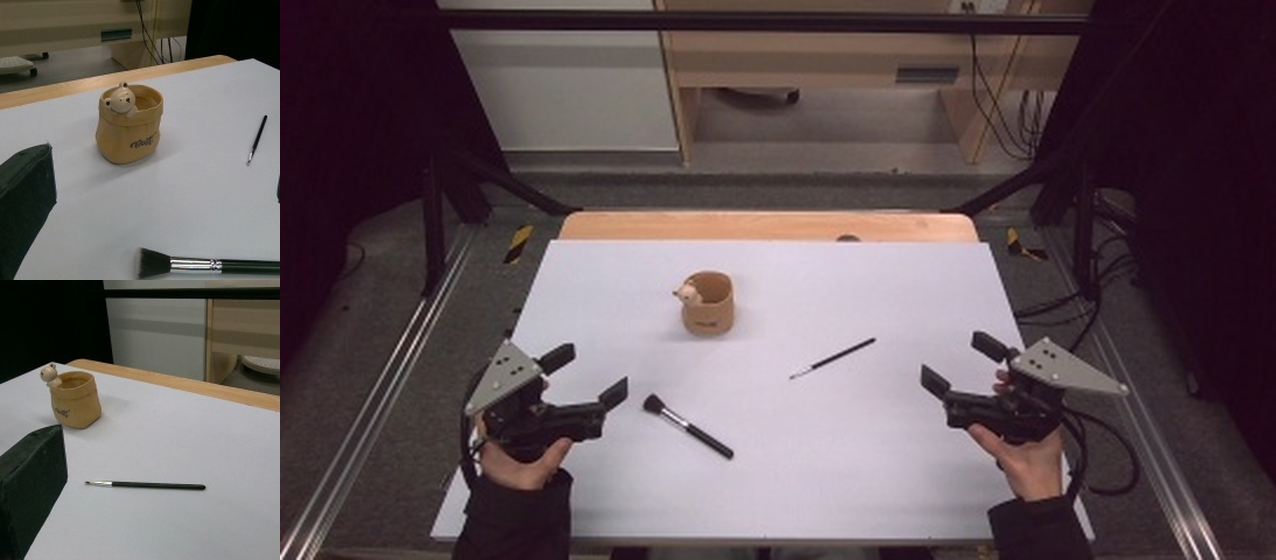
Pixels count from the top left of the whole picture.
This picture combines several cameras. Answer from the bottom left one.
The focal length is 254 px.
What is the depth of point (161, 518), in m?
0.272
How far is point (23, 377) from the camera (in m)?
0.655
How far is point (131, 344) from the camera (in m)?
1.726
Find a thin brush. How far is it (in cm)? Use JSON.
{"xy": [145, 485], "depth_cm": 30.9}
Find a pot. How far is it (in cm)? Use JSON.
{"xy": [74, 398], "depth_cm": 39.8}
